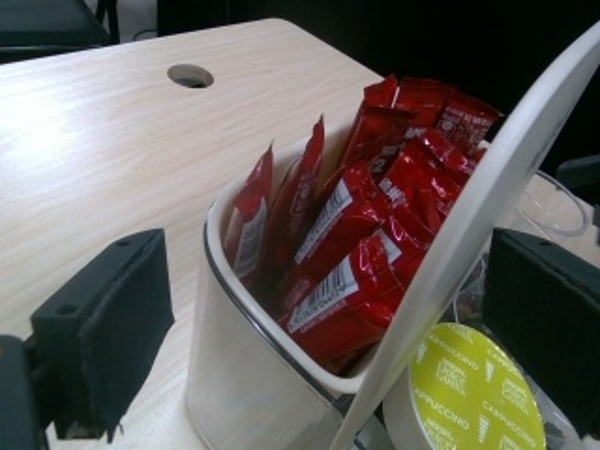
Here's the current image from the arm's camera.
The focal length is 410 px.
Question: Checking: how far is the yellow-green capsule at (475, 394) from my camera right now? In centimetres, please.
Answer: 13.4 centimetres, roughly.

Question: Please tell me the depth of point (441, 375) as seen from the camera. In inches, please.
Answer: Around 5.2 inches.

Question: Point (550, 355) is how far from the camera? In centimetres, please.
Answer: Approximately 7.5 centimetres.

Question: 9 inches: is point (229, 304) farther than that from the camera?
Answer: No.

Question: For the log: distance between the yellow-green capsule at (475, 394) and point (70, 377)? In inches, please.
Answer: I get 4.8 inches.

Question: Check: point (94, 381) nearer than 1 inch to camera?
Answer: No.

